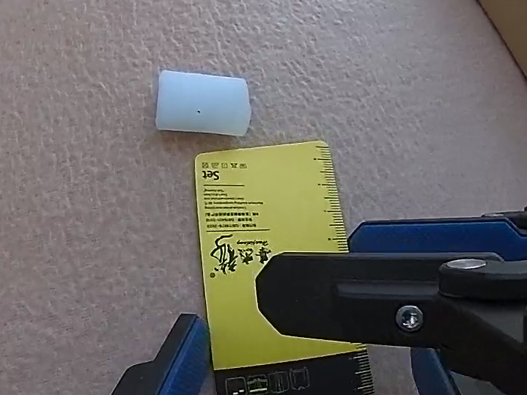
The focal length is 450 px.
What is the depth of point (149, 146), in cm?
13.8
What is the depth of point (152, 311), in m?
0.122
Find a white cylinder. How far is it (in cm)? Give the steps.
Pixel: (191, 101)
Endpoints: (157, 99), (250, 107)
Span in the image = sqrt((250 - 157)**2 + (107 - 99)**2) = 93 px
Physical span ~ 3.0 cm
Distance from the camera = focal length * physical span / span in the image = 450 * 3.0 / 93 = 14.5 cm
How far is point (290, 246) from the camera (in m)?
0.143
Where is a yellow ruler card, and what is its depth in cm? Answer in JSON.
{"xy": [264, 200], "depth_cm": 14.6}
